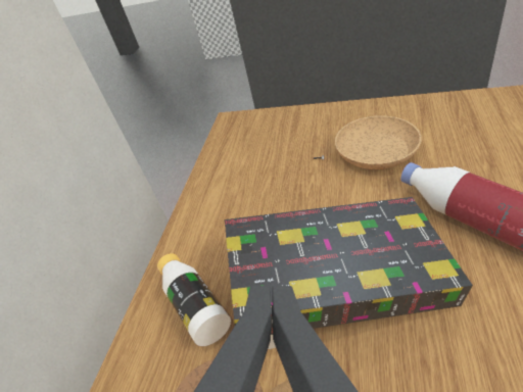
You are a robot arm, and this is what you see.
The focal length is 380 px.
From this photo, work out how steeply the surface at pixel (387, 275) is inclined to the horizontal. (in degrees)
10°
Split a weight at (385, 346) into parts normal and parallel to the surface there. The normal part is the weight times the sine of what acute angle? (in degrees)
90°
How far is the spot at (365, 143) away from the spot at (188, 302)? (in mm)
404 mm
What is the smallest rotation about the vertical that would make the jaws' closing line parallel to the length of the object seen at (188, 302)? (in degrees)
55°
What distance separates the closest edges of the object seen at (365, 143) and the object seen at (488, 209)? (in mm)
26 mm
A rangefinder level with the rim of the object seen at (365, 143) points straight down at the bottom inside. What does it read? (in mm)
24 mm
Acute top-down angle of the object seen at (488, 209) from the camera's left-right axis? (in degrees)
49°
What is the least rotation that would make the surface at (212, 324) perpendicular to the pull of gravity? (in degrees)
90°
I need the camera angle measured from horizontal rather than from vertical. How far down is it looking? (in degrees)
41°
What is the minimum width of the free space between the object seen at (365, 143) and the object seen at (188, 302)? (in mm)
291 mm
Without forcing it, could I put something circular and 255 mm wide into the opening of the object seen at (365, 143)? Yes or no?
no
